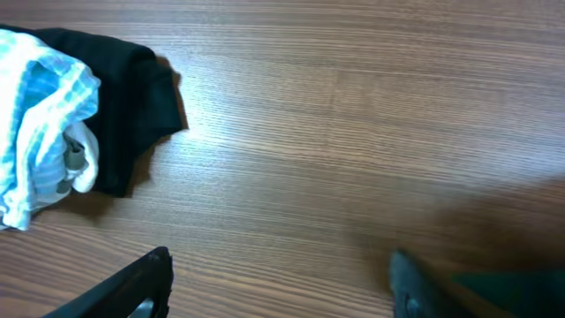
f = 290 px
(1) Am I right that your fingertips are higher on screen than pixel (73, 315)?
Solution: Yes.
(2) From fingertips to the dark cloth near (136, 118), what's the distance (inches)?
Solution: 10.0in.
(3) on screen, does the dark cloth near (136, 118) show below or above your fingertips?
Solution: Above.
